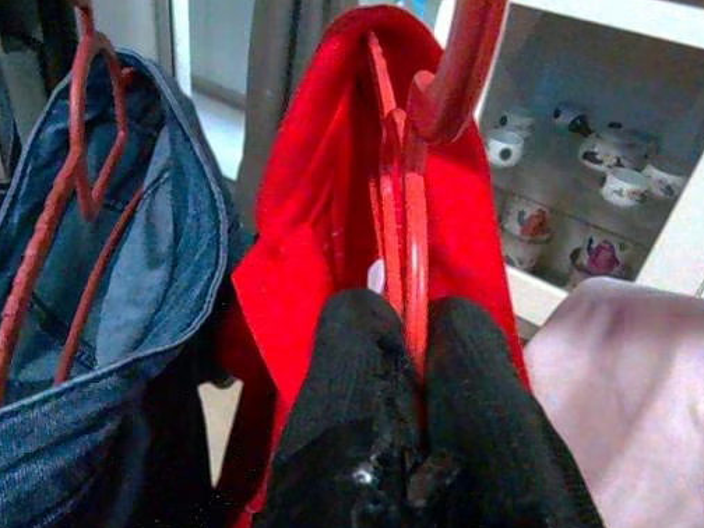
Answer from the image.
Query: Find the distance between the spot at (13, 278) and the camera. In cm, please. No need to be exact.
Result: 31
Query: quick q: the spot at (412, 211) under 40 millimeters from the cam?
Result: No
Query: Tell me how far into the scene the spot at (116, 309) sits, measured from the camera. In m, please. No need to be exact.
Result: 0.25
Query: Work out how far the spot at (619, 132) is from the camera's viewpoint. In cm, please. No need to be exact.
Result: 71
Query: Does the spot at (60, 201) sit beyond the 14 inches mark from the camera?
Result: No
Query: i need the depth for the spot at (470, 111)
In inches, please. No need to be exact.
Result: 3
